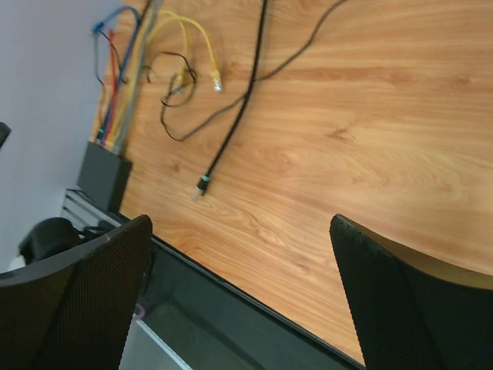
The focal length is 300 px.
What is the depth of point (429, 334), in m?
0.072
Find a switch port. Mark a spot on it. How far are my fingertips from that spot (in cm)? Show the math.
Where the fingertips would meet: pixel (240, 224), depth ≈ 14.9 cm
Switch port: pixel (104, 176), depth ≈ 56.9 cm
Forward = object depth − fingertip depth = 56.9 − 14.9 = 42.0 cm
Right of the fingertips ≈ -26.5 cm
Down from the fingertips ≈ -3.5 cm
Distance = √(forward² + right² + down²) = √(42.0² + (-26.5)² + (-3.5)²) = 49.8 cm
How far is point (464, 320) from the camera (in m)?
0.061
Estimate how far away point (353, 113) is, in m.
0.299
